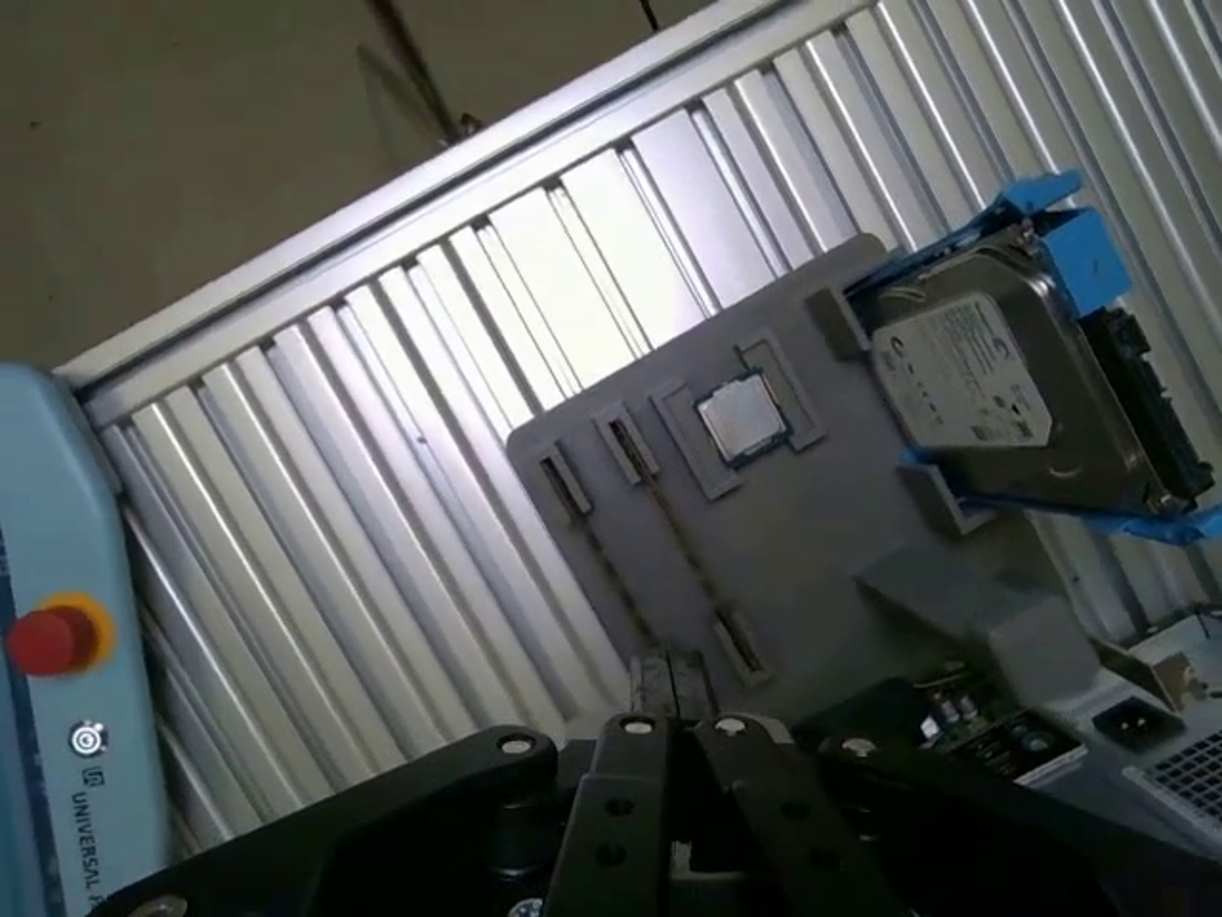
The estimated width of the processor chip located at [739, 415] is 3.3cm.
Measured from the camera, the grey parts holder located at [701, 545] is 36.5cm away.
